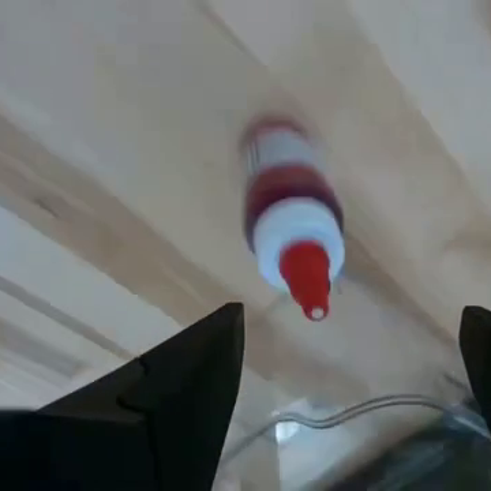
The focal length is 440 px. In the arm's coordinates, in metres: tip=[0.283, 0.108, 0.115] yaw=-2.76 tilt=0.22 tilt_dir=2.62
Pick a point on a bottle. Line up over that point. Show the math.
Bottle: pixel (292, 218)
Going straight down, the gripper lands at: (334, 260)
Offset right in the picture: about -0.011 m
Offset up in the picture: about 0.010 m
Picture right, in the arm's axes = (cos(yaw), sin(yaw)) = (cos(-2.76), sin(-2.76)) = (-0.928, -0.372)
Picture up, in the arm's axes = (-sin(yaw), cos(yaw)) = (0.372, -0.928)
Move = offset right * picture right + offset up * picture up = -0.011 * (-0.928, -0.372) + 0.010 * (0.372, -0.928) = (0.014, -0.005) m
Goal = tip + move = (0.283, 0.108) + (0.014, -0.005) = (0.297, 0.103) m
Distance to move = sqrt(0.014^2 + (-0.005)^2) = 0.015 m
Lined up already (within 0.02 m)? 0.015 < 0.02, so yes
